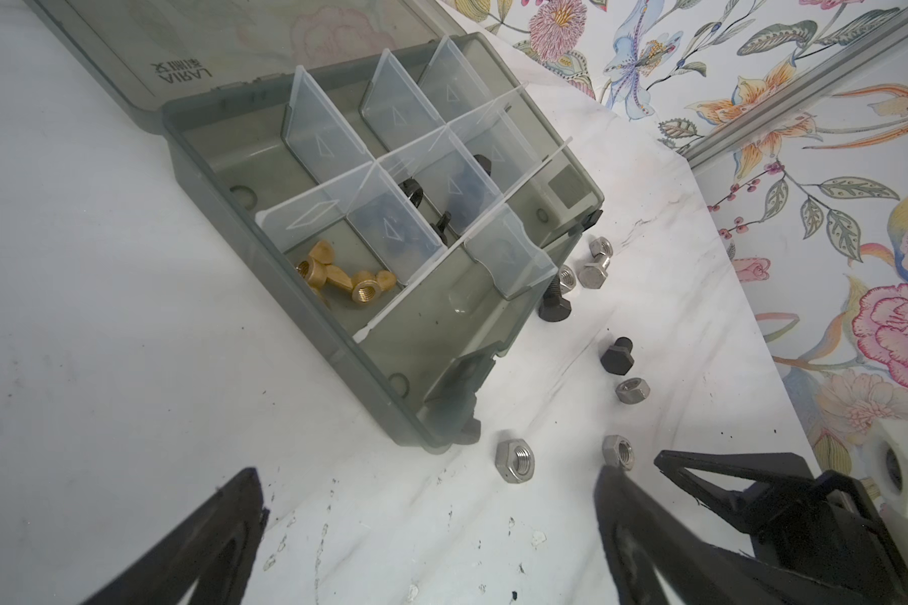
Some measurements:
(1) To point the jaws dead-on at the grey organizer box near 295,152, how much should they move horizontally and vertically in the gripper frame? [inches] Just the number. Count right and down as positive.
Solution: (-3.4, -2.5)
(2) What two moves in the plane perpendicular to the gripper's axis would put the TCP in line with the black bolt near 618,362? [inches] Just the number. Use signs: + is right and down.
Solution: (6.9, 4.2)
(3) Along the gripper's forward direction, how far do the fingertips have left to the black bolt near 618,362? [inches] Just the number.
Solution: 7.5
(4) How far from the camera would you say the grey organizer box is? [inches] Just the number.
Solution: 8.9
